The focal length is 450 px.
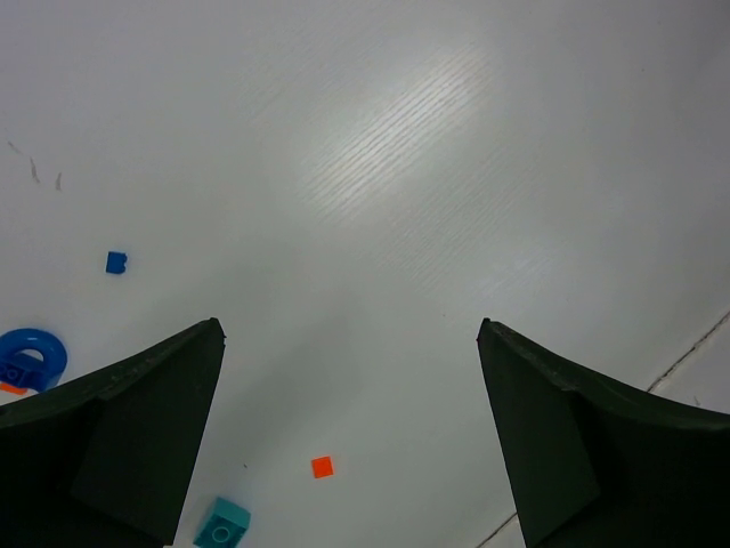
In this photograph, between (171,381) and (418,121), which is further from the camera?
(418,121)

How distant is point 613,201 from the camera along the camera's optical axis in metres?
0.392

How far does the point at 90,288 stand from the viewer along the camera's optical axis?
333 mm

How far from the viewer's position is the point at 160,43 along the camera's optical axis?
323mm

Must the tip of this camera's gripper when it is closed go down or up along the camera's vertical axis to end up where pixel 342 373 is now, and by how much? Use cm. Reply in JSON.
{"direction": "down", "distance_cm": 6.4}

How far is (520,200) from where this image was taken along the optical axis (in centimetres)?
37.9

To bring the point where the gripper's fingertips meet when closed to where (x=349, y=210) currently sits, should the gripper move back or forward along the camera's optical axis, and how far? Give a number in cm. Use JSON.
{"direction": "forward", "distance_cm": 20.8}

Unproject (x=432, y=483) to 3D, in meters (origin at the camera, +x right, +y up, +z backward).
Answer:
(0.057, -0.186, -0.395)

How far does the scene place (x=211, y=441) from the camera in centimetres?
36.0

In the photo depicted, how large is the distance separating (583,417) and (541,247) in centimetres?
33.1

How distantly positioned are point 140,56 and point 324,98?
0.444ft

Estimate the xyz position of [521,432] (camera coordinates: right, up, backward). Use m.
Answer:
(0.038, -0.039, -0.110)

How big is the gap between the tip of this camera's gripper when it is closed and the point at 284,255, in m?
0.215

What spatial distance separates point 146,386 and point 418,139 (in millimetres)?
306

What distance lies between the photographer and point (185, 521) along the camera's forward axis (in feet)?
1.195

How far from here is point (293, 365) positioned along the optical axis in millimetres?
364

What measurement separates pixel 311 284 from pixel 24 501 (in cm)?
29.5

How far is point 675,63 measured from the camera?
0.387 metres

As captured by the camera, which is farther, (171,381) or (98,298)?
(98,298)

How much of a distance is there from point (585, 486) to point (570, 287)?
1.142ft

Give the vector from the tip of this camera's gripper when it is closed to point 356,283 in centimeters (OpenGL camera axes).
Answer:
(-0.4, 1.1, -21.6)

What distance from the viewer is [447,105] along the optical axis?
0.361m

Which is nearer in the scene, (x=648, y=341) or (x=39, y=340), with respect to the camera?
(x=39, y=340)

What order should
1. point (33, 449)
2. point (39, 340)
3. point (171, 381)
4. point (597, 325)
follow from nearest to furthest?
point (33, 449) → point (171, 381) → point (39, 340) → point (597, 325)

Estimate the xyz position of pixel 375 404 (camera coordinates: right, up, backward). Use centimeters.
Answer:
(0.6, -11.0, -37.9)

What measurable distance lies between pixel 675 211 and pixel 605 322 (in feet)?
0.393

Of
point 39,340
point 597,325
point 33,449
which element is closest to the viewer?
point 33,449
